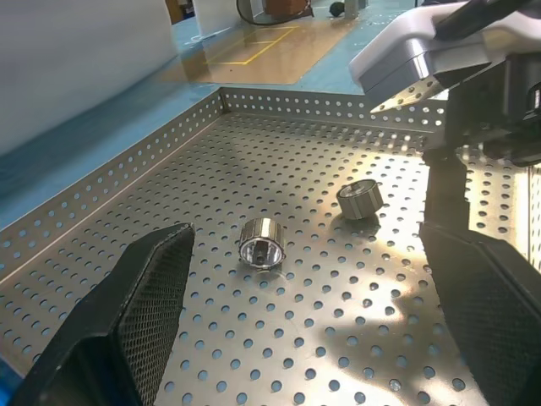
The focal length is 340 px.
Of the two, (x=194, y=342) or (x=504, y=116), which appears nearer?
(x=504, y=116)

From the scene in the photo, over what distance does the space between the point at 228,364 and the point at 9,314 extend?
0.641 ft

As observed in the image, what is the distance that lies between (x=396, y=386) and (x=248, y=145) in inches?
12.19

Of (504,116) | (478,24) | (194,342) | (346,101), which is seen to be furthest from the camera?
(346,101)

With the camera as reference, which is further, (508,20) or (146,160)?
(146,160)

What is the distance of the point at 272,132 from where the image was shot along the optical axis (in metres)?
0.435

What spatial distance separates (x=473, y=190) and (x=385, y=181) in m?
0.074

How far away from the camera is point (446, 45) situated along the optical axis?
0.119 meters

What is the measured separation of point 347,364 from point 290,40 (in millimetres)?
872

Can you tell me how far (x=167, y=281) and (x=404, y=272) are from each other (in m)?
0.199

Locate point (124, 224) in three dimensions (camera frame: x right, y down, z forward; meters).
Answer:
(-0.148, 0.019, 0.334)

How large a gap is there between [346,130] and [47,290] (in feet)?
1.145

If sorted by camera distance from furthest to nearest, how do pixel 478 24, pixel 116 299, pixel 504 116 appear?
pixel 504 116, pixel 478 24, pixel 116 299

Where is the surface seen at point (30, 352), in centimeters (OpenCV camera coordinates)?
(-17.8, 10.8, 24.2)

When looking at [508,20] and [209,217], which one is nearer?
[508,20]

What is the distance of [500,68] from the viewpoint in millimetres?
130

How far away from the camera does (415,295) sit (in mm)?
224

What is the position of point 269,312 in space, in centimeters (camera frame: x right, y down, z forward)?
(-0.2, 7.5, 23.3)

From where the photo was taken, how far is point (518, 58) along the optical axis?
13.0 centimetres

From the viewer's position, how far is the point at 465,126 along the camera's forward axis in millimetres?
151

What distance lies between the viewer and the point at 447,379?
183mm

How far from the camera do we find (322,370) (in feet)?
0.645

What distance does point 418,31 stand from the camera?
0.116m
